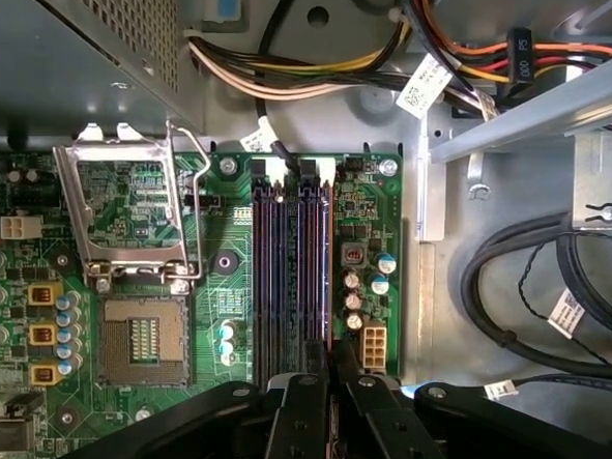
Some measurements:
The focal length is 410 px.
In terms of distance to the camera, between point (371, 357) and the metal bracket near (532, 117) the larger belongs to point (371, 357).
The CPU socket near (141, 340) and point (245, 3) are 163 mm apart.
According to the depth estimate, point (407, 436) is 84 mm from the camera.
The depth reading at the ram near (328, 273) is 172 mm.
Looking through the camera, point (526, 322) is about 203 mm away.
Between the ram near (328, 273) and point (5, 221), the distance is 140 mm.
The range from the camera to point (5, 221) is 173 mm.
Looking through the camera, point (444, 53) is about 152 mm away.
